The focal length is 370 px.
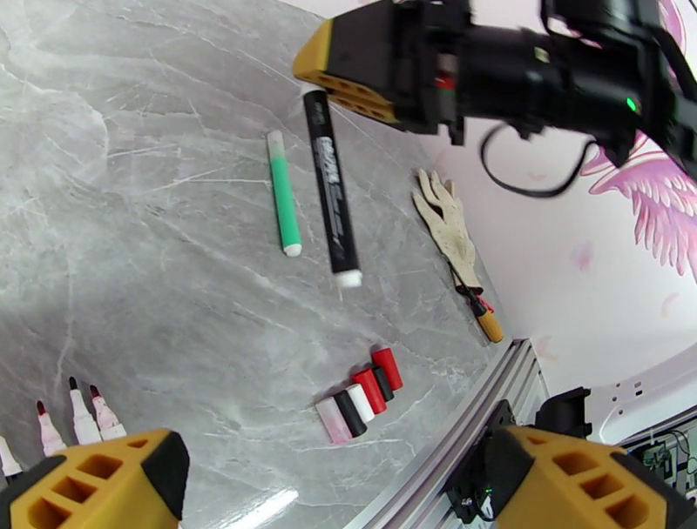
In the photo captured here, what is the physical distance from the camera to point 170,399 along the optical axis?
0.645 feet

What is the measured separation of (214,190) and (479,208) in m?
0.510

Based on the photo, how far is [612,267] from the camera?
50.8 cm

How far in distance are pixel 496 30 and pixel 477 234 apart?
54.2 centimetres

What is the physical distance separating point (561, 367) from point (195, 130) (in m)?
0.713

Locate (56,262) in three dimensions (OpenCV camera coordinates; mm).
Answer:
(-176, -8, 173)

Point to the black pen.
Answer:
(333, 197)

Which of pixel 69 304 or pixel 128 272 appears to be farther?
pixel 128 272

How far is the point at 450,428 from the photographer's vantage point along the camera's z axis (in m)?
0.367

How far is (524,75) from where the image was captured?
0.137 m

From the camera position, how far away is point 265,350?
258 millimetres

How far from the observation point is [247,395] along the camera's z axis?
0.768 feet

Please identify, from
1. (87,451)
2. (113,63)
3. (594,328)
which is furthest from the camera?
(594,328)

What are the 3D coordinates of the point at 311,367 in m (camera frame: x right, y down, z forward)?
(-0.022, 0.072, 0.279)

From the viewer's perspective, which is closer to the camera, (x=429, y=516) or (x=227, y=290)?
(x=227, y=290)

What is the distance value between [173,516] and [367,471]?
0.233m

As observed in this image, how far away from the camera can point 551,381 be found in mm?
617

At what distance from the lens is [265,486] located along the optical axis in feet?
0.695
